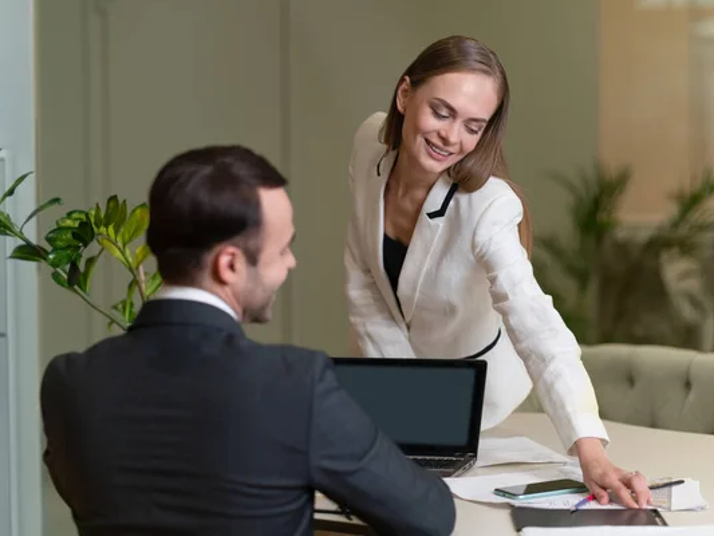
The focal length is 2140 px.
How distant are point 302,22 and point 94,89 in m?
0.96

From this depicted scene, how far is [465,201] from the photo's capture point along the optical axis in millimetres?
4229

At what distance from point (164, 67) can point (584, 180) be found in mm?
2121

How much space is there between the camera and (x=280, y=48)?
9029mm

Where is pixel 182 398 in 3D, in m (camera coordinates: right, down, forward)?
(-0.21, 0.16, 2.56)

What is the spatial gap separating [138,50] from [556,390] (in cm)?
522

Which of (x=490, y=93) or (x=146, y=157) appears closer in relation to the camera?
(x=490, y=93)

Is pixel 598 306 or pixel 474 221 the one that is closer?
pixel 474 221

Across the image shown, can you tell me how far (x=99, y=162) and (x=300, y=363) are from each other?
6.26 m

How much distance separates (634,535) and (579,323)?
643cm

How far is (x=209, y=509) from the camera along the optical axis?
259 cm

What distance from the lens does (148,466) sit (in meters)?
2.60

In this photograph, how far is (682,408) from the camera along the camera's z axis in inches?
222

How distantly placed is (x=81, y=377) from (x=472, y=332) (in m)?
1.93

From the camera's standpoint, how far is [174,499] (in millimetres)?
2599

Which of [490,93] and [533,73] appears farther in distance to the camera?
[533,73]

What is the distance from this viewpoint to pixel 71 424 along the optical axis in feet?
8.81

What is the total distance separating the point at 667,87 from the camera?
9637mm

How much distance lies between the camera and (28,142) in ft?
17.1

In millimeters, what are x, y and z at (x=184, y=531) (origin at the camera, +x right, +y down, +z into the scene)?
(-211, 321, 2615)

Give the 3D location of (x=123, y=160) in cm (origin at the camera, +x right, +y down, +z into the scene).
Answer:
(-95, -44, 878)
